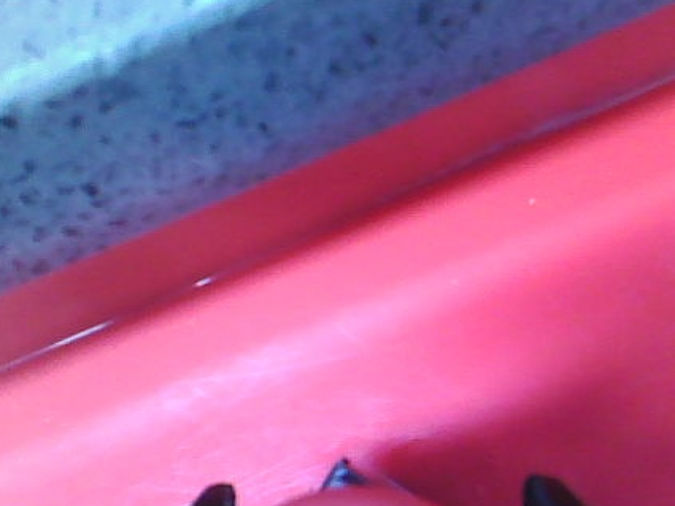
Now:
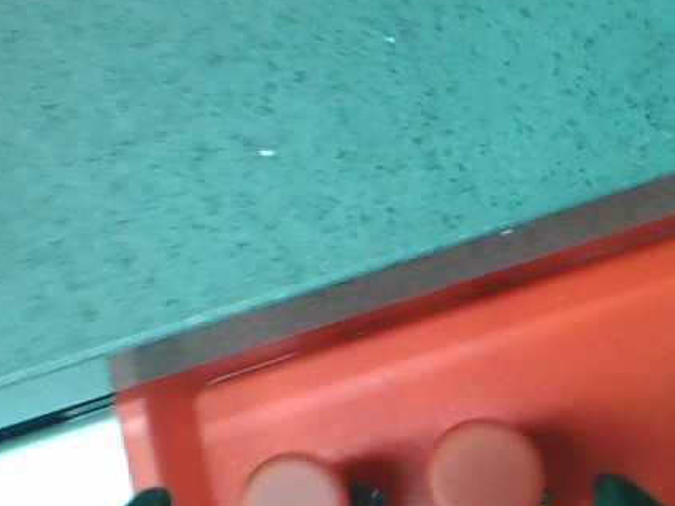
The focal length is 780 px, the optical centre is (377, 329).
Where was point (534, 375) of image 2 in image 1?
[492, 365]
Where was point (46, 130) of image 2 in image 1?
out of view
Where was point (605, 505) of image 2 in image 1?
on the gripper
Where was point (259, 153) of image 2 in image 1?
out of view
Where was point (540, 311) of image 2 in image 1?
[495, 233]
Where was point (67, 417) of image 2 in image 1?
out of view
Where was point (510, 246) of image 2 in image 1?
[385, 45]
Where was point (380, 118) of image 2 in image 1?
out of view
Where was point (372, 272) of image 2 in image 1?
out of view
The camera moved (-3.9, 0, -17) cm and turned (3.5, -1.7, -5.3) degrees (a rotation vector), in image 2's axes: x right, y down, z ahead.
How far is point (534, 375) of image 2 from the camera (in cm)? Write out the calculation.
Match in image 1: (492, 365)
Lens distortion: small
Corrected for the turn = (492, 365) rotated by (-3.5, 1.7, 5.3) degrees = (510, 425)
Parallax in y = 425 - 375 = 50 px
Pixels from centre = 425 - 329 = 96 px
Depth = (focal length * move down - pixels from centre * move ahead) / parallax = (780 * 0 - 96 * (-17)) / 50 = (0 - (-1632)) / 50 = 1632 / 50 = 32.6 cm
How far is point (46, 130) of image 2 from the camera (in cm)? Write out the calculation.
Match in image 1: out of view, so can't triangulate
Depth by eye ~ 28.3 cm
